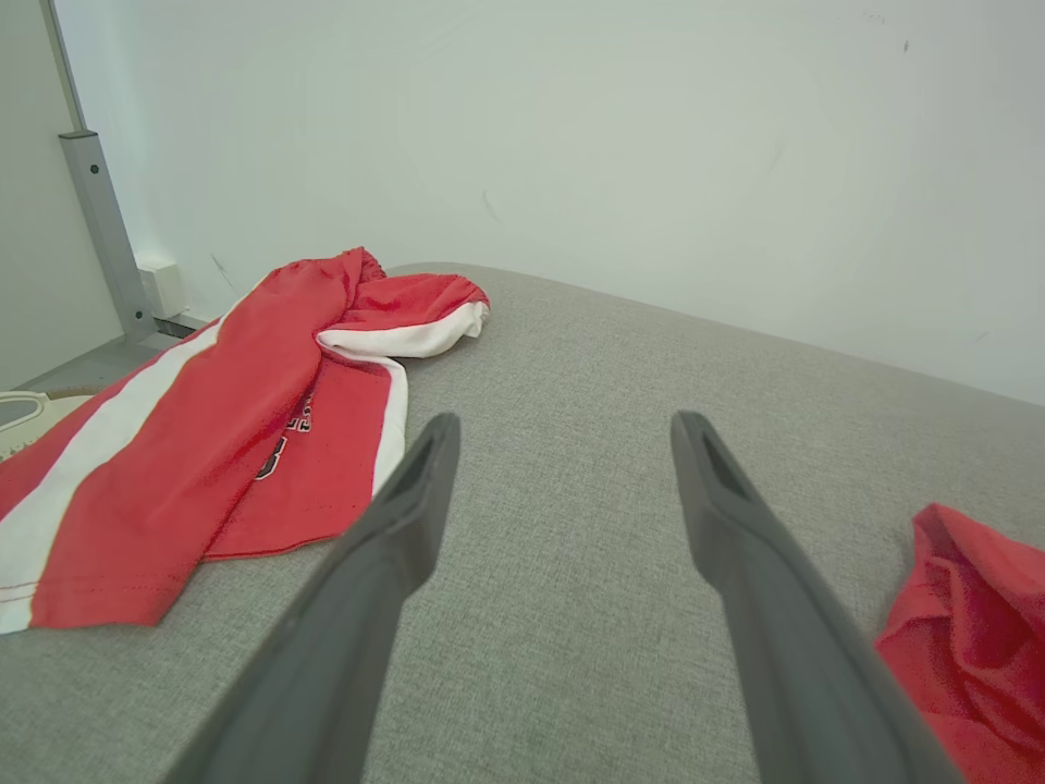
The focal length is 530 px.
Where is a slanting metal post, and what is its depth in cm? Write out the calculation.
Position in the image: (82, 143)
Edges: (77, 131), (142, 339)
Size in the image = sqrt((142 - 77)**2 + (339 - 131)**2) = 218 px
Physical size ~ 30.5 cm
Distance from the camera = focal length * physical size / size in the image = 530 * 30.5 / 218 = 74.2 cm
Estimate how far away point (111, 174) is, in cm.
79.1
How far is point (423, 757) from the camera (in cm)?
17.2
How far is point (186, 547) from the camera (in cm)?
21.2
